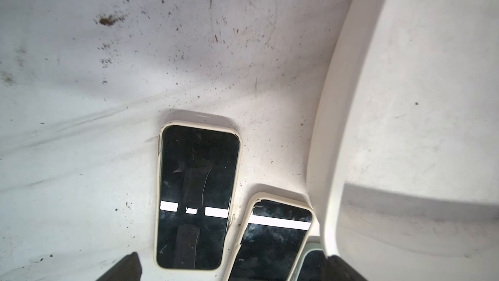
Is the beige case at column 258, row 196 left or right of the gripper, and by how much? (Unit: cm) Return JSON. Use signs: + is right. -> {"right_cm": 2.6}
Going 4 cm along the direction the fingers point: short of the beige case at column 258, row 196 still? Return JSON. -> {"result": true}
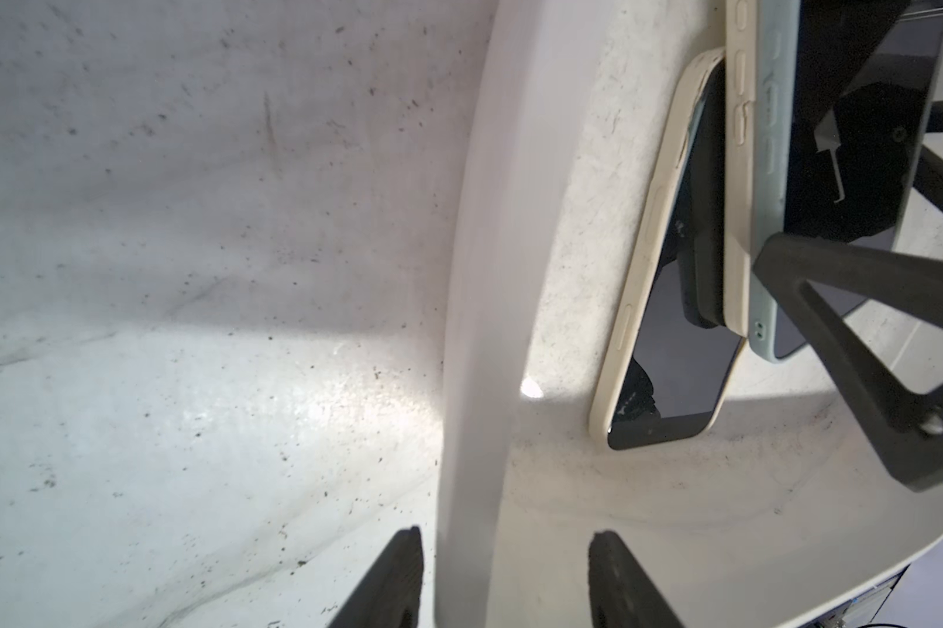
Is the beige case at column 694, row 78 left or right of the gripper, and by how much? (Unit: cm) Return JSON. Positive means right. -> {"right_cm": 6.2}
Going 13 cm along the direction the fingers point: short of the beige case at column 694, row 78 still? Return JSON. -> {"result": false}
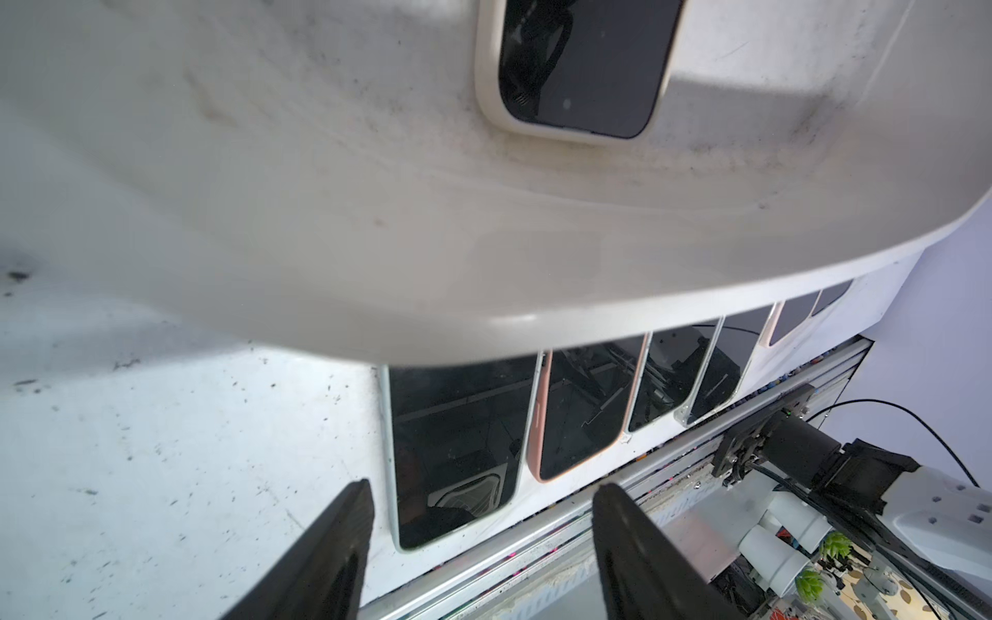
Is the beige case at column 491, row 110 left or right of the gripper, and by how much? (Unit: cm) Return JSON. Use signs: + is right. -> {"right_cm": 0.1}
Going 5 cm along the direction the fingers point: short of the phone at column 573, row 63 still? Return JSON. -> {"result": true}
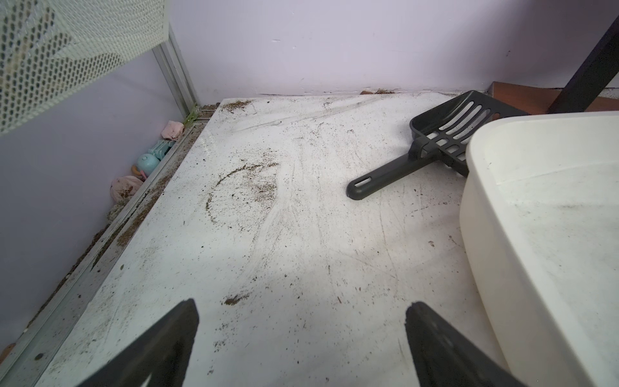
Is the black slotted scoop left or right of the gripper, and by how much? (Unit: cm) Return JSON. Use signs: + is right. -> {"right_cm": 20.1}
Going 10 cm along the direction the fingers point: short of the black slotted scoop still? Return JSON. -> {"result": true}
